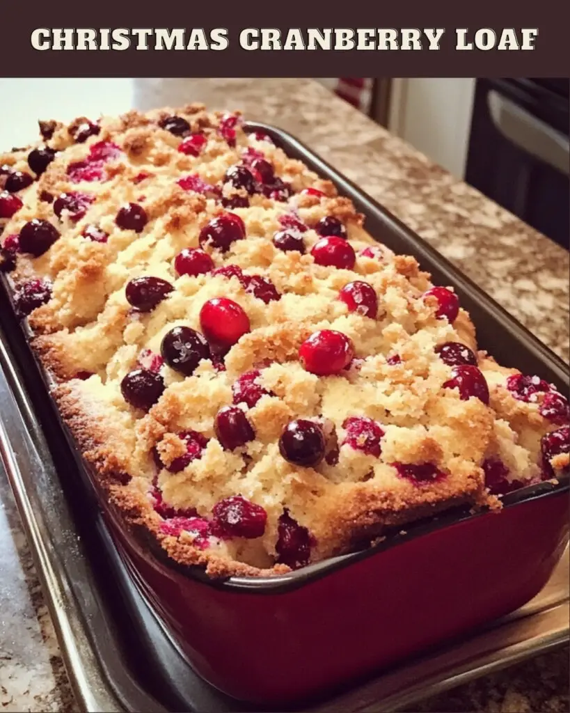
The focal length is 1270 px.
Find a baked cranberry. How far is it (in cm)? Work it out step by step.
Position in the image: (293, 542)
Opposite edges: (286, 510), (298, 568)
Apparent size = √((298 - 286)² + (568 - 510)²) = 59 px
Actual size ≈ 1.7 cm
Depth = focal length × actual size / apparent size = 1270 × 1.7 / 59 = 36.6 cm
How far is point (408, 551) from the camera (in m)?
0.351
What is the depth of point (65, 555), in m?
0.397
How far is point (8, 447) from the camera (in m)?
0.434
